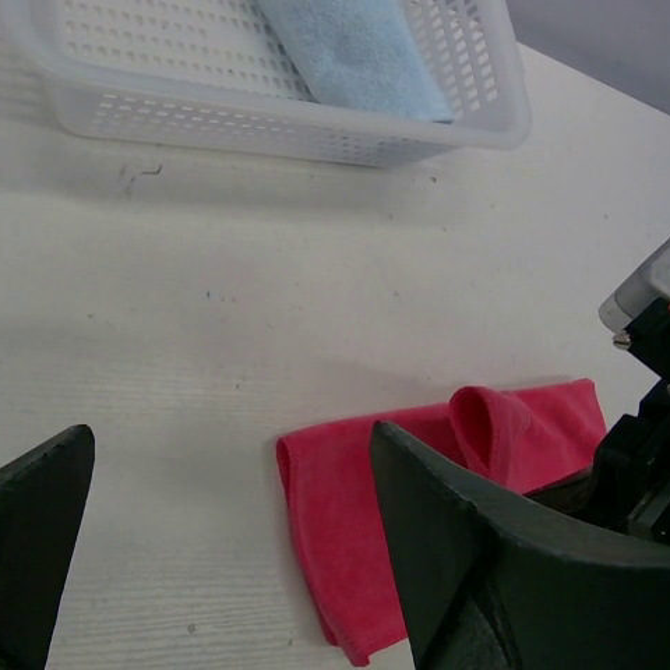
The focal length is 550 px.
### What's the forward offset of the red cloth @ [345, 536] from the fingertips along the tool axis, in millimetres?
57

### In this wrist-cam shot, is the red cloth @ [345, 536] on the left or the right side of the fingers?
right

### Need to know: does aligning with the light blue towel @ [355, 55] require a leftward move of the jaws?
No.

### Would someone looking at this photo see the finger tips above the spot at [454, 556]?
Yes.

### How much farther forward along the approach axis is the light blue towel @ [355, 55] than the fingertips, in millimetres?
323

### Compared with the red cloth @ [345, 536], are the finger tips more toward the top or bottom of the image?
Top.

